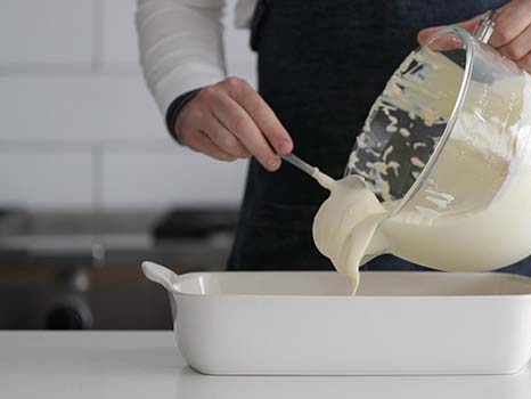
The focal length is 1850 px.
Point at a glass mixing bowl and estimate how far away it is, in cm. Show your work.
Location: (459, 131)
Endpoints: (411, 54), (528, 254)
Apparent size = √((528 − 411)² + (254 − 54)²) = 232 px
True size ≈ 21.8 cm
Distance = focal length × true size ÷ apparent size = 1850 × 21.8 ÷ 232 = 173.8 cm
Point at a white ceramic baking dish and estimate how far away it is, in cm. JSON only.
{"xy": [358, 320], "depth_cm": 166.3}
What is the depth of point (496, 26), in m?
1.843
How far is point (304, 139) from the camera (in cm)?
220.5
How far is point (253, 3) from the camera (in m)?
2.284
